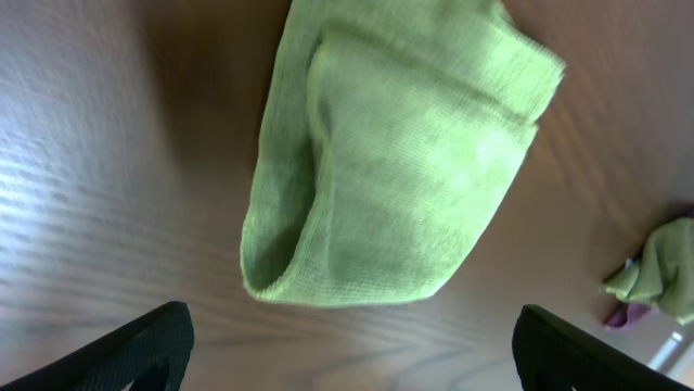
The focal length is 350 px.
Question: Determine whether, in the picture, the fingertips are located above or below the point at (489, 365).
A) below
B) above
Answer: B) above

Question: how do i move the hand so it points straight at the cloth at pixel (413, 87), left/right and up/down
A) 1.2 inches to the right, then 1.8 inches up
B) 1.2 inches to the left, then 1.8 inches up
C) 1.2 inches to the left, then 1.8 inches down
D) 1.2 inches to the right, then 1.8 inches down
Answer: A) 1.2 inches to the right, then 1.8 inches up

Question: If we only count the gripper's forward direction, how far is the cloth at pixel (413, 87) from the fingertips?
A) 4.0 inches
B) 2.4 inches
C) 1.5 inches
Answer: A) 4.0 inches

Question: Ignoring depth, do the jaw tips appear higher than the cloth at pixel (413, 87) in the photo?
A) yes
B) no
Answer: B) no

